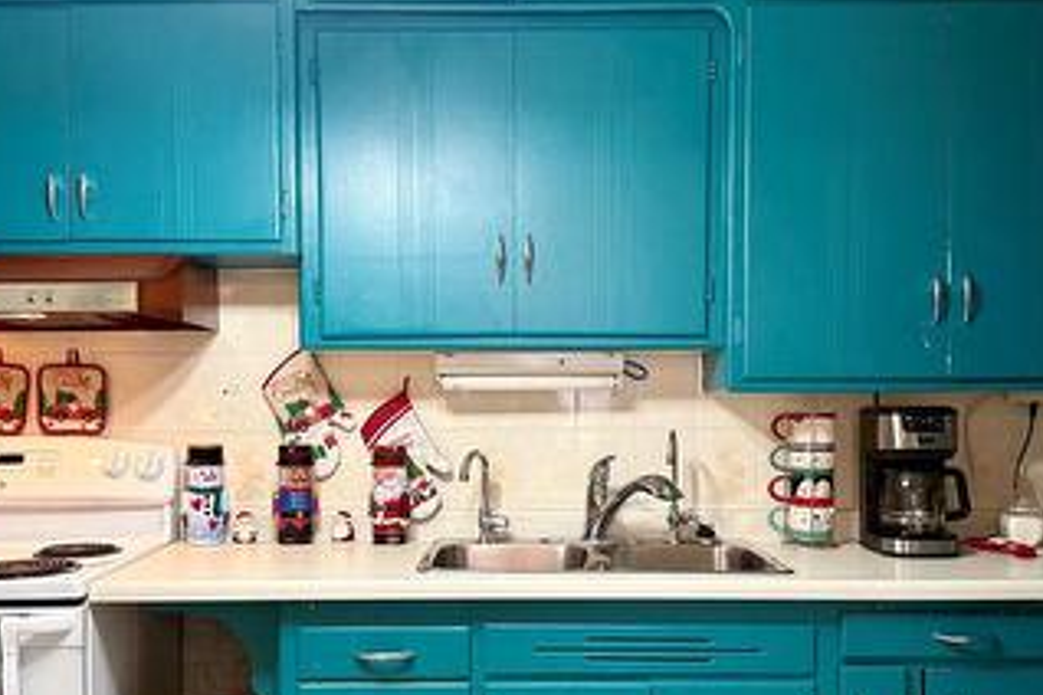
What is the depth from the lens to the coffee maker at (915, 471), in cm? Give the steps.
Edge pixels: (915, 405), (915, 557)
Real span across the line of sight ≈ 36.9 cm
Span in pixels = 557 - 405 = 152 px
Focal length ≈ 990 px
Distance = focal length · real span / span in pixels = 990 · 36.9 / 152 = 240.3 cm
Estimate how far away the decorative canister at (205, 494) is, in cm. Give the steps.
Edge pixels: (205, 444), (205, 544)
Real span across the line of sight ≈ 25.3 cm
Span in pixels = 544 - 444 = 100 px
Distance = focal length · real span / span in pixels = 990 · 25.3 / 100 = 250.5 cm
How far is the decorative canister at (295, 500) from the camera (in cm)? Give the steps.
Edge pixels: (295, 441), (295, 545)
Real span across the line of sight ≈ 26.3 cm
Span in pixels = 545 - 441 = 104 px
Distance = focal length · real span / span in pixels = 990 · 26.3 / 104 = 250.4 cm
